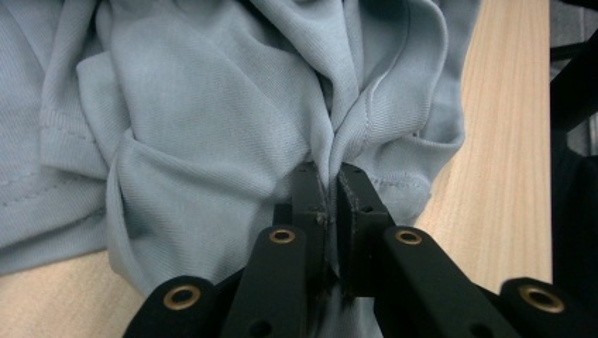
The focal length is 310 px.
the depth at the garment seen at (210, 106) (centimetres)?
9 centimetres.
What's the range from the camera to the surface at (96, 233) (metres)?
0.08 metres.
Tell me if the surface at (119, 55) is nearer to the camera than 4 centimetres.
No.
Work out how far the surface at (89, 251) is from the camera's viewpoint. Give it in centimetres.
9 centimetres.
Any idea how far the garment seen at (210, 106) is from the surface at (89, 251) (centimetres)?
6 centimetres.
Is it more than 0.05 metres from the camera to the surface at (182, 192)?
Yes.
